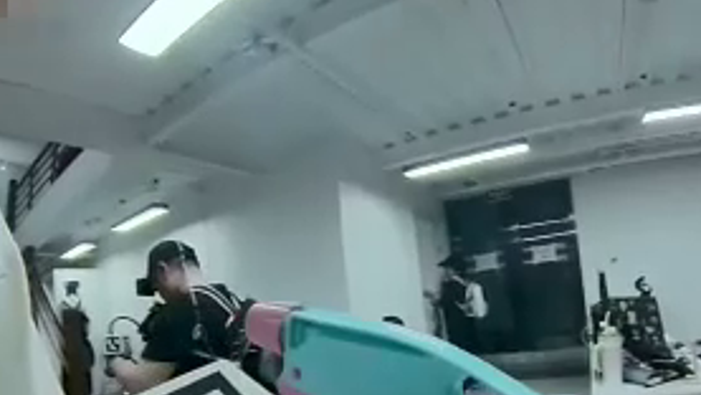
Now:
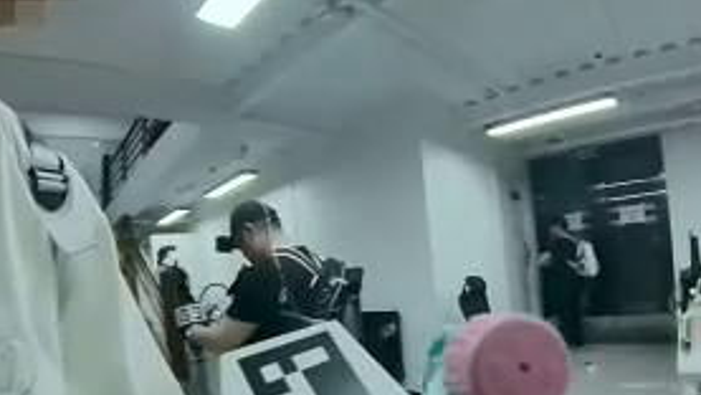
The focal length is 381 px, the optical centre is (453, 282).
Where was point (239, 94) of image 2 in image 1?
[155, 125]
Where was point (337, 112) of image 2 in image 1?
[255, 149]
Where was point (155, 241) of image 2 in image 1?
[59, 276]
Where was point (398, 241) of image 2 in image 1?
[315, 280]
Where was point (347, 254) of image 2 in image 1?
[265, 293]
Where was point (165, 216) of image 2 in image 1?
[70, 249]
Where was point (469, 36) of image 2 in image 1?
[390, 80]
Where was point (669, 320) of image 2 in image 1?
[582, 352]
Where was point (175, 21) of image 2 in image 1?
[98, 46]
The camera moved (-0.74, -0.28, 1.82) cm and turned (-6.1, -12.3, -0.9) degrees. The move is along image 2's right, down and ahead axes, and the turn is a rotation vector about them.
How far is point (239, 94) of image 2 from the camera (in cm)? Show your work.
Same point in image 1: (155, 125)
Lens distortion: too large to triangulate
Estimated depth ≈ 235.8 cm
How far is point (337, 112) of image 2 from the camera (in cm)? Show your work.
Same point in image 1: (255, 149)
Lens distortion: too large to triangulate
Estimated depth ≈ 325.5 cm
